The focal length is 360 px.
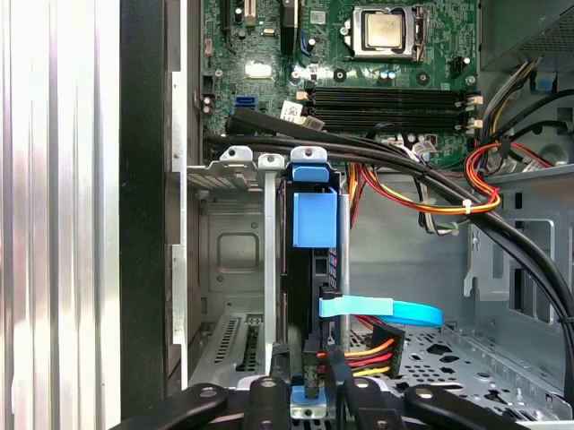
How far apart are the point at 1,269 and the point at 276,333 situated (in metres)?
0.29

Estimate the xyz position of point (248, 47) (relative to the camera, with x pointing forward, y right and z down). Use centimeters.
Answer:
(30.7, -3.3, -14.9)

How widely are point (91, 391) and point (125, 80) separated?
29.9cm

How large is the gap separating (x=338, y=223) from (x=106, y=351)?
26.6 centimetres

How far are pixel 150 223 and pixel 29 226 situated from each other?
241 millimetres

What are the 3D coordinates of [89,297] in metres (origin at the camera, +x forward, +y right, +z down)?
(0.319, -0.179, 0.071)

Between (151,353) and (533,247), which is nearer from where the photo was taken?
(151,353)

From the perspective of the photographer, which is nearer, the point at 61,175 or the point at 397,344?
the point at 397,344

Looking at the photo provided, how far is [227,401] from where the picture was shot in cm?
9.9

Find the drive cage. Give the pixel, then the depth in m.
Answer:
(238, 170), 0.189 m

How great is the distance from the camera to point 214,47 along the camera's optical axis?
0.30m

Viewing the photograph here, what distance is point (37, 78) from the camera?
314mm

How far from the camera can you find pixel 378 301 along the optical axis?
0.535 feet

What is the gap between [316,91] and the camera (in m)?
0.30

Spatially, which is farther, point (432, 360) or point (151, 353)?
point (432, 360)

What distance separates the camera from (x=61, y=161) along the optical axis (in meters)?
0.32

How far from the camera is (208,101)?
11.62 inches

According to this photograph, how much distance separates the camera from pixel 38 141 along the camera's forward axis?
314 millimetres

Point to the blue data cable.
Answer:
(387, 311)
